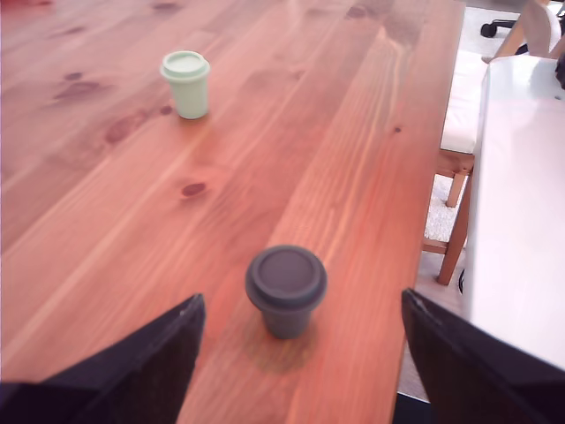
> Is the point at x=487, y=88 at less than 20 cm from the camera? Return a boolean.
false
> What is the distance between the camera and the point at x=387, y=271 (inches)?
I'd say 8.8 in.
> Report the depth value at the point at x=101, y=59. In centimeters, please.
Looks like 39.0 cm.
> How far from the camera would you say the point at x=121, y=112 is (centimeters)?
32.8 cm from the camera.
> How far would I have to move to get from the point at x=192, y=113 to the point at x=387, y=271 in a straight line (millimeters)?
Best guess: 198 mm.
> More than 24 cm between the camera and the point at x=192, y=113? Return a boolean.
true
